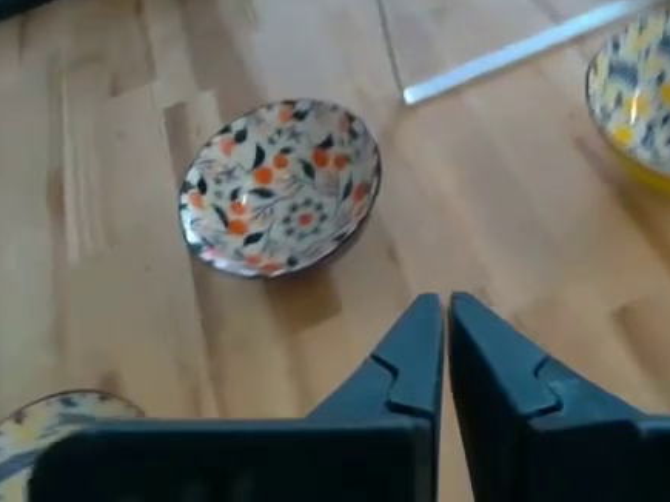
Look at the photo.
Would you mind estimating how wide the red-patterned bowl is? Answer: 0.120 m
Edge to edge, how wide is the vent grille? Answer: I can't tell, because I don't see any vent grille.
